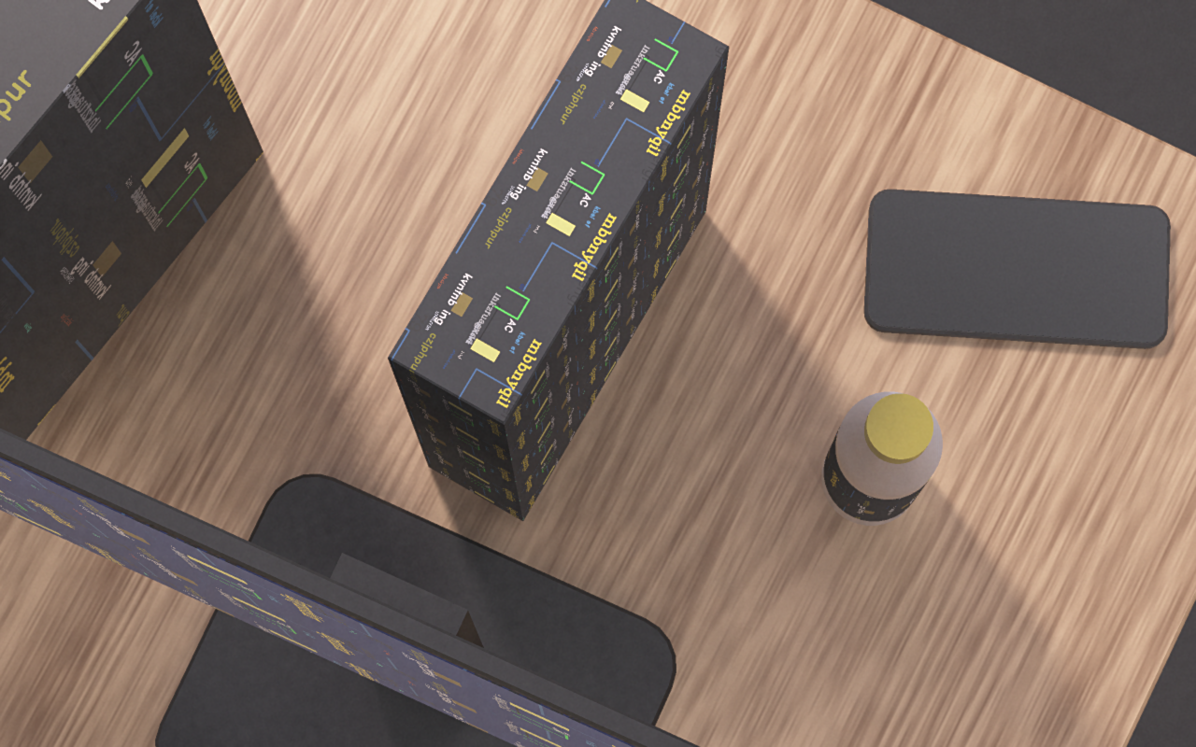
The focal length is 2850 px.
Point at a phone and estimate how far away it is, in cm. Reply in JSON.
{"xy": [1018, 269], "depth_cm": 143.0}
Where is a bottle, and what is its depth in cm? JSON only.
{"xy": [881, 458], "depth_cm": 128.1}
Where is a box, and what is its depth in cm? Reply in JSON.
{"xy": [564, 254], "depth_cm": 115.6}
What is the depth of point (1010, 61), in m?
2.29
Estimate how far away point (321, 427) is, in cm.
142.3
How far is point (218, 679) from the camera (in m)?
1.39
